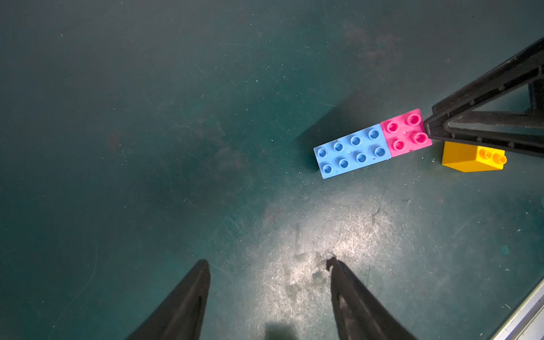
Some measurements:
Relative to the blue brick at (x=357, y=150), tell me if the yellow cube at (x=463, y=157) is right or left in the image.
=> Right.
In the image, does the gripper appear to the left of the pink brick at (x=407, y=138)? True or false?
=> True.
